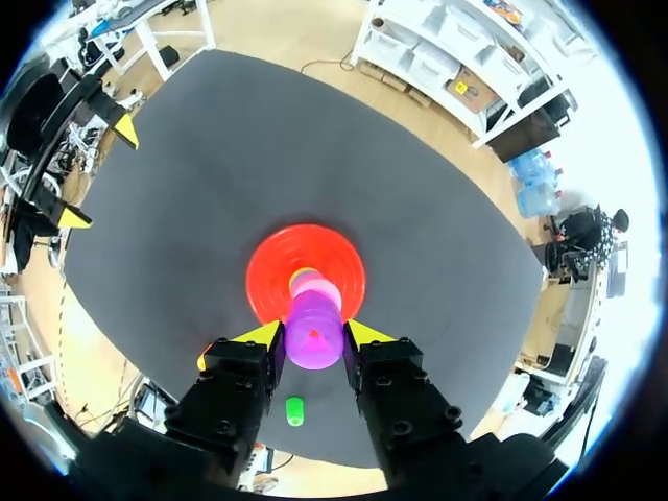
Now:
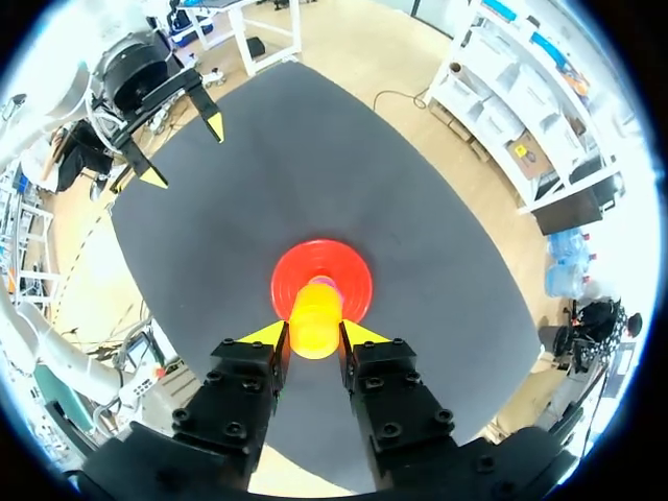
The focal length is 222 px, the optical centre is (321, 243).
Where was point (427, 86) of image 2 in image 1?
[351, 48]
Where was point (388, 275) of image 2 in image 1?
[374, 243]
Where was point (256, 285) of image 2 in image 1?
[232, 302]
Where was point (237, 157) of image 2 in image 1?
[169, 164]
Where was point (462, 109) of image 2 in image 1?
[393, 61]
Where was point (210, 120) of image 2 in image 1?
[118, 126]
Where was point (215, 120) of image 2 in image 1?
[124, 124]
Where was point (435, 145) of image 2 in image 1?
[373, 102]
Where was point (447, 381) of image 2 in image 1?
[466, 333]
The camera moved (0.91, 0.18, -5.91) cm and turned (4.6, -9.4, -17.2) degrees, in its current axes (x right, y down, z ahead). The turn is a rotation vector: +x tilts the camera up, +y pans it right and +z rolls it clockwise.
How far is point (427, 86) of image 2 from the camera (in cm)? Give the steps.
Same point in image 1: (351, 48)
Lens distortion: too large to triangulate
Depth by eye ≈ 123.6 cm
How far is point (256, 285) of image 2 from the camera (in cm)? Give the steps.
Same point in image 1: (232, 302)
Lens distortion: too large to triangulate
Depth by eye ≈ 37.8 cm
